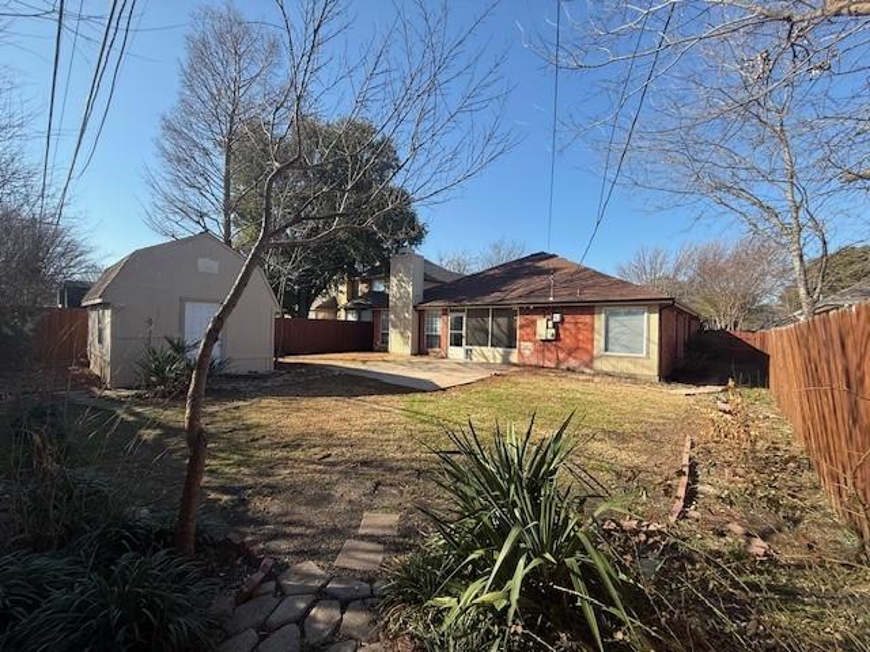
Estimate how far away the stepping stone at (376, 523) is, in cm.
343.9
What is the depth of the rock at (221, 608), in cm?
239.1
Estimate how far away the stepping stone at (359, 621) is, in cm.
229.7
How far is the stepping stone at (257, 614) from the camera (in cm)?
237.9
